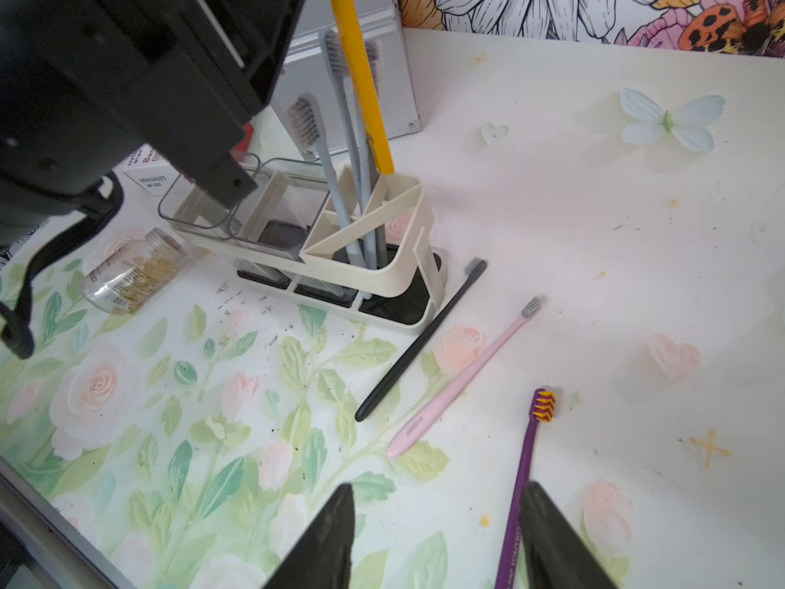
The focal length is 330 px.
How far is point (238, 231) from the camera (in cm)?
26.8
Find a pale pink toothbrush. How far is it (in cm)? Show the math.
Pixel: (413, 430)
Endpoints: (387, 456), (540, 305)
Span in the image = √((540 - 387)² + (456 - 305)²) = 215 px
Real span ≈ 18.4 cm
Depth = focal length × real span / span in the image = 330 × 18.4 / 215 = 28.2 cm
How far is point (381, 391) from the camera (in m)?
0.295
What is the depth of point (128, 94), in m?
0.072
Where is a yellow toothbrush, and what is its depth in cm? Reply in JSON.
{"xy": [378, 125], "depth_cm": 20.0}
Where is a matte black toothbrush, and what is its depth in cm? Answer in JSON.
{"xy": [476, 266], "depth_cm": 33.1}
